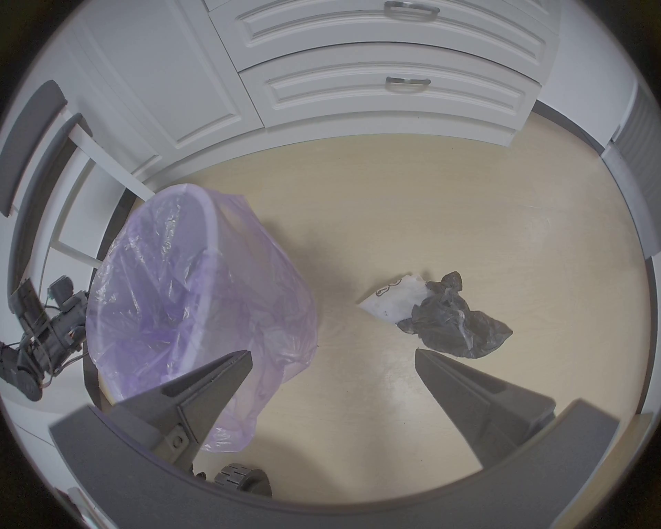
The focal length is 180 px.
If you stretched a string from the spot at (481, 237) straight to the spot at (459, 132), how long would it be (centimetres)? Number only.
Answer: 35.8
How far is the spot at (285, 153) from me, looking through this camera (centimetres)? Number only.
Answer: 49.2
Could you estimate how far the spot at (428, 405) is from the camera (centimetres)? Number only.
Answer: 23.3
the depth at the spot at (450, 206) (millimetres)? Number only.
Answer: 344
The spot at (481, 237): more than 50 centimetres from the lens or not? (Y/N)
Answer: N
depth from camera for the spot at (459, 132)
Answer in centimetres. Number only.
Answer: 38.9
